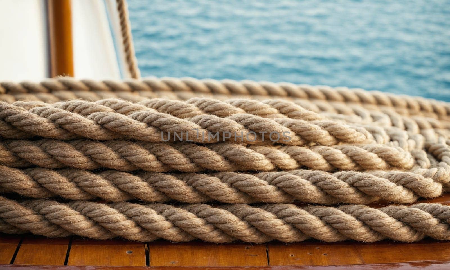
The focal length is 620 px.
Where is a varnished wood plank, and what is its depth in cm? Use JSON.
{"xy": [206, 254], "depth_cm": 53.1}
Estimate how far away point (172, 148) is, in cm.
56.1
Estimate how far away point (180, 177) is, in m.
0.566
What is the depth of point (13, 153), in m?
0.553
